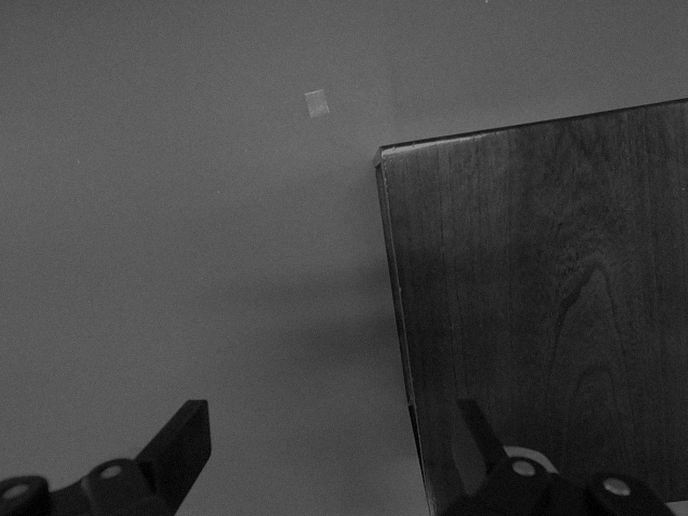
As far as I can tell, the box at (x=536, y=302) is 33.1 cm from the camera.
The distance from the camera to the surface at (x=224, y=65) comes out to 49.3 cm.
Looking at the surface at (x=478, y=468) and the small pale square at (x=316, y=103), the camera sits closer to the surface at (x=478, y=468).
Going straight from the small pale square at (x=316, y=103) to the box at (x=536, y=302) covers 33.8 cm.
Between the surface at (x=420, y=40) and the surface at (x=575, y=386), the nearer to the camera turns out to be the surface at (x=575, y=386).
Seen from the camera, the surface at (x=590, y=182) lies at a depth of 31.3 cm.
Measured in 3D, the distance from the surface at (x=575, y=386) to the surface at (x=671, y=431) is 9.5 cm.
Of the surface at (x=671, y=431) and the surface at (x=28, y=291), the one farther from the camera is the surface at (x=28, y=291).
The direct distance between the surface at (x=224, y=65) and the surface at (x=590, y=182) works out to 41.5 cm.
